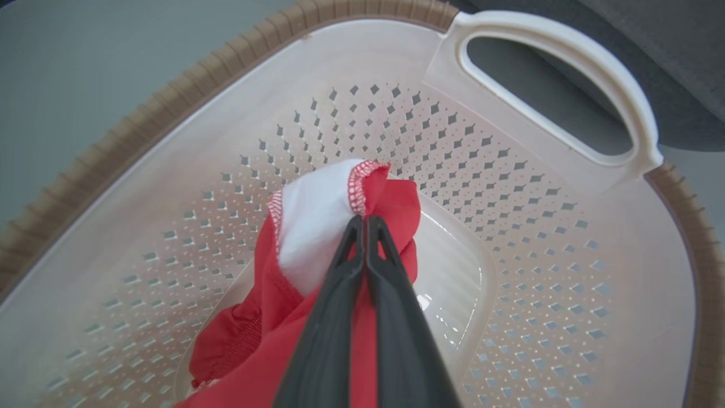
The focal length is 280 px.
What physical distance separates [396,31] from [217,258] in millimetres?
158

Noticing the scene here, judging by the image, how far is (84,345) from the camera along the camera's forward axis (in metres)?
0.11

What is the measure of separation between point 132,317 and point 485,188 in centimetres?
22.7

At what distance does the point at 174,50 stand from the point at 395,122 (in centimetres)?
23.4

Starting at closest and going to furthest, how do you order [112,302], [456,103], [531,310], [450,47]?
[112,302], [450,47], [456,103], [531,310]

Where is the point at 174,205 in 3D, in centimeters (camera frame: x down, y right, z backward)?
(-0.4, -8.2, -11.5)

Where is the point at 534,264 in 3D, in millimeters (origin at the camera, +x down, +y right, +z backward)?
(37, 128, -205)

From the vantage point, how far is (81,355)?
4.20 inches

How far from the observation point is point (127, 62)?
9.41 inches

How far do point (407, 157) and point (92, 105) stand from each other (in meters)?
0.28

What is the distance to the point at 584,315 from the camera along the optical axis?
171 mm

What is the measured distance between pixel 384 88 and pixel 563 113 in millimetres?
258

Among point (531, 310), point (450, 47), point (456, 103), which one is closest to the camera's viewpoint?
point (450, 47)

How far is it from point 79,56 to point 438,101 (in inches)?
12.80

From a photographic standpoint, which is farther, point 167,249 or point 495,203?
point 495,203

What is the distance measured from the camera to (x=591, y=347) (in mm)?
160

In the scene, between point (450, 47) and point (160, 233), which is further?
point (450, 47)

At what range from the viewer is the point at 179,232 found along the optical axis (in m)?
0.13

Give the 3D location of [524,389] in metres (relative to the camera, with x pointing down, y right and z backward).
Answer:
(0.115, 0.106, -0.176)

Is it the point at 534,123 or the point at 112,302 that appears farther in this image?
the point at 534,123

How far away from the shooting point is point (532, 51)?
0.871 feet

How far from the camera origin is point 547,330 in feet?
0.62

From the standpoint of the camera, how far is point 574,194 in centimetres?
16.1
